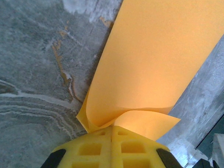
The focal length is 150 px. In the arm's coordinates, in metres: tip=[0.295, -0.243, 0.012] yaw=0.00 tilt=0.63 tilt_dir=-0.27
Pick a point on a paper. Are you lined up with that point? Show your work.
Paper: pixel (154, 57)
Spot straight below the gripper: (109, 134)
Gap right in the image: about 0.027 m
Gap up in the image: about 0.048 m
Image right, in the arm's axes = (cos(yaw), sin(yaw)) = (cos(0.00), sin(0.00)) = (1.000, 0.000)
Image up, in the arm's axes = (-sin(yaw), cos(yaw)) = (0.000, 1.000)
Move = gap right * image right + gap up * image up = 0.027 * (1.000, 0.000) + 0.048 * (0.000, 1.000) = (0.027, 0.048) m
Target = tip + move = (0.295, -0.243) + (0.027, 0.048) = (0.322, -0.195) m
Distance to move = sqrt(0.027^2 + 0.048^2) = 0.055 m
Lined up (within 0.02 m)? 0.055 >= 0.02, so no
